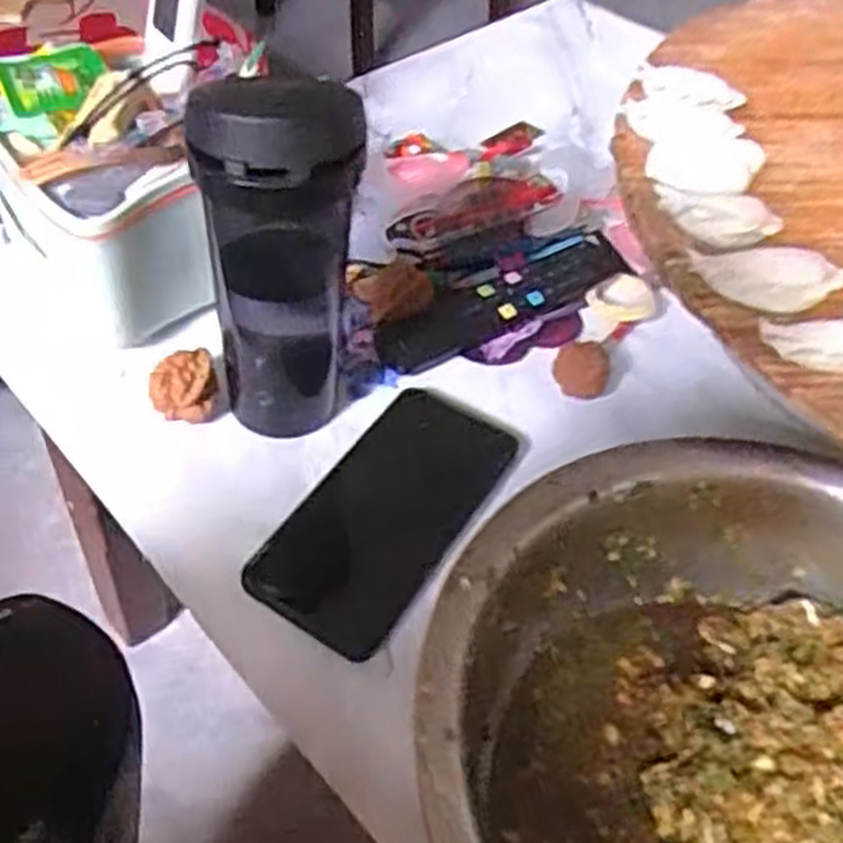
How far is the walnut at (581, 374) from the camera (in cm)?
55.5
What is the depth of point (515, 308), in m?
0.606
